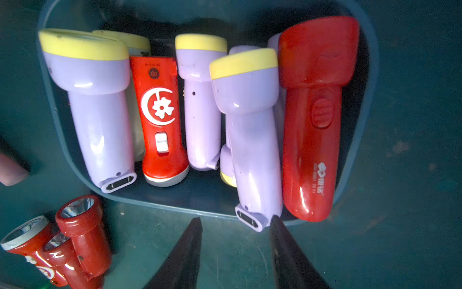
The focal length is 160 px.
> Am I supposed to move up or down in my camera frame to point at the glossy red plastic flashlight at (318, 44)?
Up, toward the glossy red plastic flashlight at (318, 44).
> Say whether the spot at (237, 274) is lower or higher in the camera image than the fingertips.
In the camera image, the spot at (237, 274) appears lower than the fingertips.
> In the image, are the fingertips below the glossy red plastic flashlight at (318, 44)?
Yes.
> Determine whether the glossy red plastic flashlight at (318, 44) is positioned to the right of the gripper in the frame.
Yes
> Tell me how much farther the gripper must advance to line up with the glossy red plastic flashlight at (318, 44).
The glossy red plastic flashlight at (318, 44): 3.9 cm.
